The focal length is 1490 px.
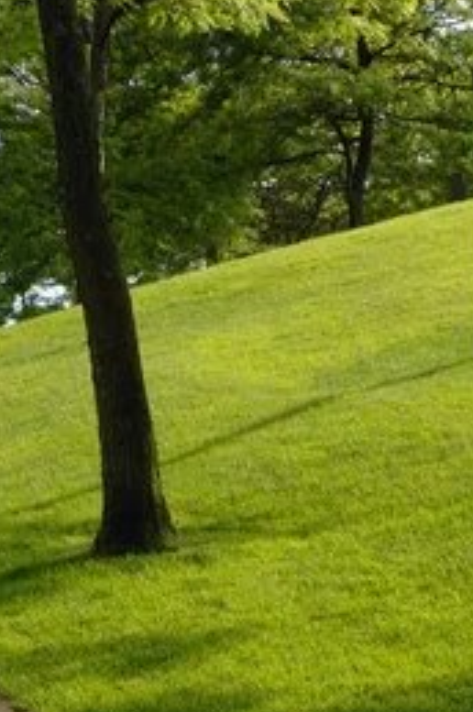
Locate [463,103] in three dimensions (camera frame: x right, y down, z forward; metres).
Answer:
(6.28, -6.97, 41.78)

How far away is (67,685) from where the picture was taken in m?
9.79

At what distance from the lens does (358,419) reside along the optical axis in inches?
706

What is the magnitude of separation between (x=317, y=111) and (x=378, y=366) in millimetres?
21814

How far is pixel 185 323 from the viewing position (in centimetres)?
2797

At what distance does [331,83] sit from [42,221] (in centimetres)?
840

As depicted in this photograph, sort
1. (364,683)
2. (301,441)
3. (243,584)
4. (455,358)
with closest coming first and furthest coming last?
(364,683) < (243,584) < (301,441) < (455,358)

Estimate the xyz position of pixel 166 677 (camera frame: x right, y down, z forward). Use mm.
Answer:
(-473, 2164, 9876)

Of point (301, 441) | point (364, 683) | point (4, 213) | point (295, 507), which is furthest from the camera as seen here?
point (4, 213)

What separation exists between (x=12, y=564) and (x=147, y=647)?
321cm

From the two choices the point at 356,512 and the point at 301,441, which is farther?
the point at 301,441

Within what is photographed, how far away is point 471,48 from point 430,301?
702 inches

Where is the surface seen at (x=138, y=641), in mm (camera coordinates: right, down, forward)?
(-714, 2088, 10739)

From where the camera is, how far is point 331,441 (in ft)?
56.0

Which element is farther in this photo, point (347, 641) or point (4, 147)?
point (4, 147)

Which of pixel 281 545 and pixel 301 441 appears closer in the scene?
pixel 281 545

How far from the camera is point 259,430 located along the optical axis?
60.2 ft

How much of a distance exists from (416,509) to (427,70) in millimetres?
29929

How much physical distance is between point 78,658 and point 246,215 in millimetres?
32830

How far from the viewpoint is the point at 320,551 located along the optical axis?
1290 cm

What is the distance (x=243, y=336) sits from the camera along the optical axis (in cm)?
2544

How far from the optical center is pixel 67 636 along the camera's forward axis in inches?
434

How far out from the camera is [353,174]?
43327 mm
